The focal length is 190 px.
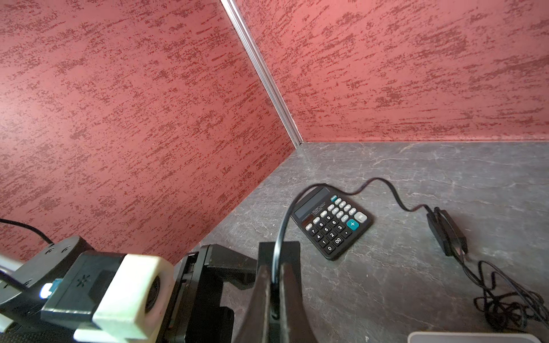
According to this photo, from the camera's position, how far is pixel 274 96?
823mm

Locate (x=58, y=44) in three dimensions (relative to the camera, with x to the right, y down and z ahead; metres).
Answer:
(-0.551, -0.295, 0.497)

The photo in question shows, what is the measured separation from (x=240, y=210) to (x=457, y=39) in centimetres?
66.7

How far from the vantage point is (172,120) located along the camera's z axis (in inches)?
25.50

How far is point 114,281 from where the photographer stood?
0.100 meters

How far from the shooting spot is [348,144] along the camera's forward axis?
2.136ft

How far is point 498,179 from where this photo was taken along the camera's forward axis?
319 mm

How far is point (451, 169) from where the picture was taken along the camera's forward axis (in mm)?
379

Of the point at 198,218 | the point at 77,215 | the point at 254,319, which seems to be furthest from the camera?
the point at 198,218

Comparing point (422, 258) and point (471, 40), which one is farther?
point (471, 40)

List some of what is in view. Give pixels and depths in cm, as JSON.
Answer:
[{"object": "black adapter", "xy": [447, 231], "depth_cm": 26.9}]

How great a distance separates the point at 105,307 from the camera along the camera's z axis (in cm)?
9.2

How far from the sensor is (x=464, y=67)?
363mm

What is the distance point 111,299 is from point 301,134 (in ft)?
2.787

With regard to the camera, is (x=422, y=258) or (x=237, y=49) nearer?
(x=422, y=258)

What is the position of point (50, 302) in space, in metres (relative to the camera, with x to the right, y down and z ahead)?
(-0.106, 0.061, 0.092)

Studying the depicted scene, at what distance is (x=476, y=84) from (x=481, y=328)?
38.5cm

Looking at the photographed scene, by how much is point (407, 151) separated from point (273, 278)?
0.527m
